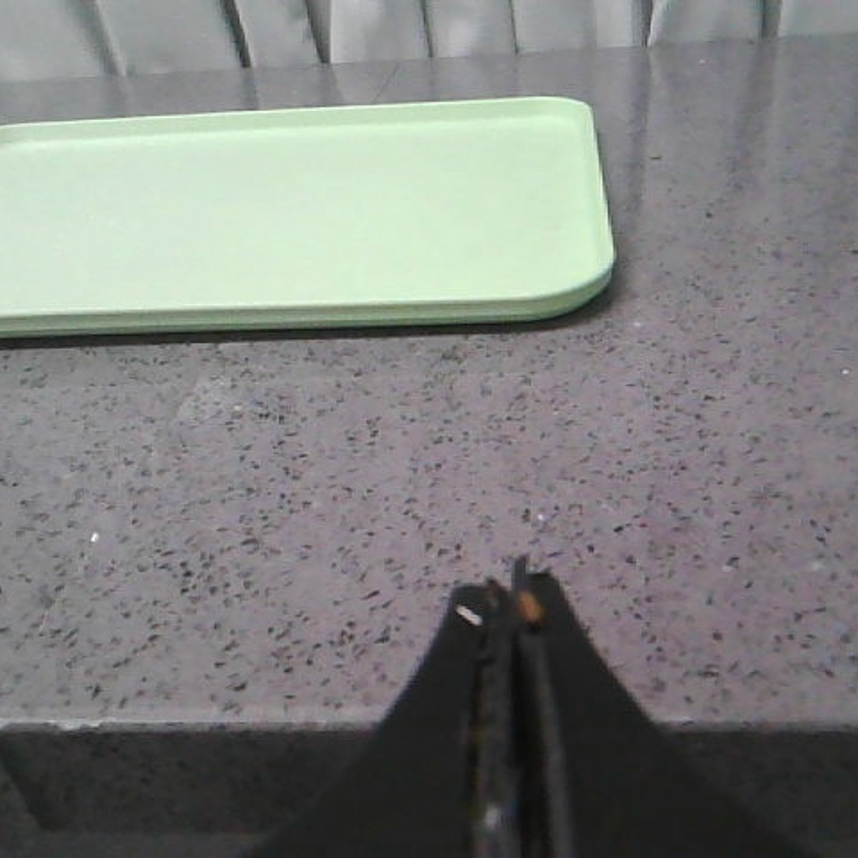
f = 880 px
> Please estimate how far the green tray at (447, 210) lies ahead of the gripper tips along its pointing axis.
around 0.316 m
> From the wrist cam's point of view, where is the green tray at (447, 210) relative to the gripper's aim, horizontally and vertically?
0.025 m to the left and 0.014 m up
